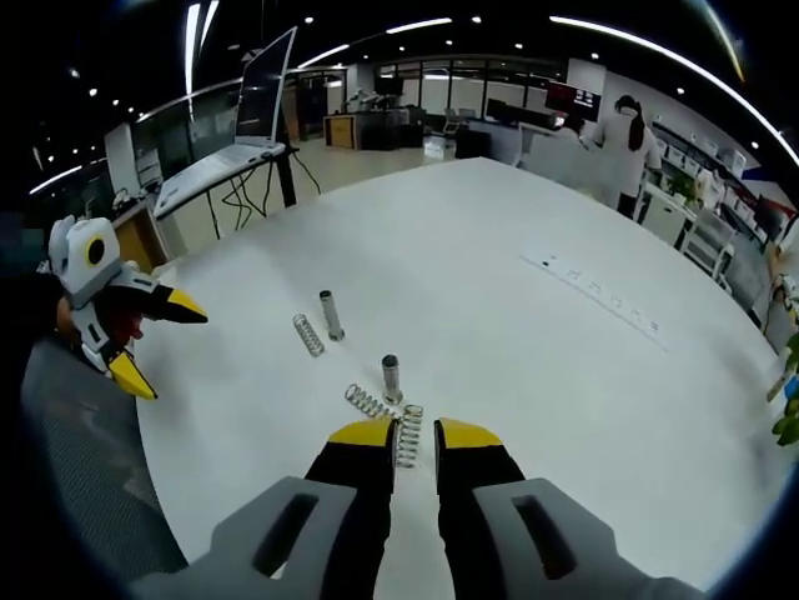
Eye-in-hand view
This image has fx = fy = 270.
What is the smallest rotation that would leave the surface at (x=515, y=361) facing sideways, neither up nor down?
90 degrees
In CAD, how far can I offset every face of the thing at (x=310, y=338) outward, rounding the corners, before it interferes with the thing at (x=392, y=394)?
73 millimeters
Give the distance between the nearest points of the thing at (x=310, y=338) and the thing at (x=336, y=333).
10 millimeters
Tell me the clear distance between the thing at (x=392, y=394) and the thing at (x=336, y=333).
71 millimeters
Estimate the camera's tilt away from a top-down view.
47 degrees
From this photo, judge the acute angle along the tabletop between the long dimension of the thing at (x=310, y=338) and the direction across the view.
53 degrees
